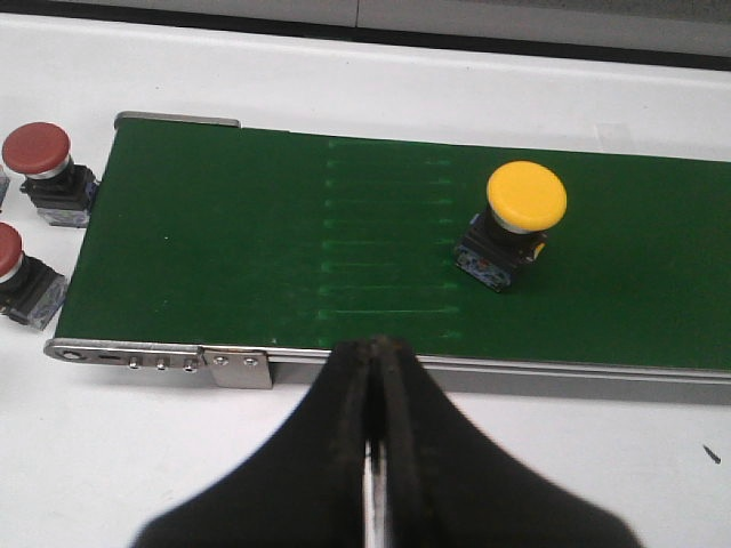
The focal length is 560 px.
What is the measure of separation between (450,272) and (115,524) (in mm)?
236

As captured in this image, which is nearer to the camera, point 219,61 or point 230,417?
point 230,417

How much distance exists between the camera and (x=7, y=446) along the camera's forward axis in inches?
12.97

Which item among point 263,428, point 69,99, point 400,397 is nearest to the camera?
point 400,397

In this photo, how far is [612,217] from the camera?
0.359 m

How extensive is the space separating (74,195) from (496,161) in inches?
10.89

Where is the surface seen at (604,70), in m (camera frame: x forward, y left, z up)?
(0.520, -0.218, 0.166)

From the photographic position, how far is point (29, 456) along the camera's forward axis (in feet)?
1.077

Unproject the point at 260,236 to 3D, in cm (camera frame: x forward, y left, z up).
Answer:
(33.2, 6.2, 0.8)

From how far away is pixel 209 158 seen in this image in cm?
35.4

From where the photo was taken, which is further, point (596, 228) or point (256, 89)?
point (256, 89)

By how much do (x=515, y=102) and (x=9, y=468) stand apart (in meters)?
0.452

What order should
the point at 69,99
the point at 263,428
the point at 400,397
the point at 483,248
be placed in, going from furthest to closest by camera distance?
the point at 69,99 > the point at 263,428 > the point at 483,248 > the point at 400,397

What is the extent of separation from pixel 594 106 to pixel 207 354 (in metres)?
0.391

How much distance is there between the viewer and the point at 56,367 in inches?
13.92

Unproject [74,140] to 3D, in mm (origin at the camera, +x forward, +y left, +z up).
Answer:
(433, 222, 84)

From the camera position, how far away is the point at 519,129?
47.9cm

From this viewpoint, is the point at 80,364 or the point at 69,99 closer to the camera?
the point at 80,364

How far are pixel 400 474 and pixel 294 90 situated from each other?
1.458ft

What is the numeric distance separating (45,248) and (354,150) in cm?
22.3

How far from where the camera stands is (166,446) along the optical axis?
0.338m

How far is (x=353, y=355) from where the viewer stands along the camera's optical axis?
3.99 inches

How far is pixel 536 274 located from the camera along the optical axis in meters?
0.334
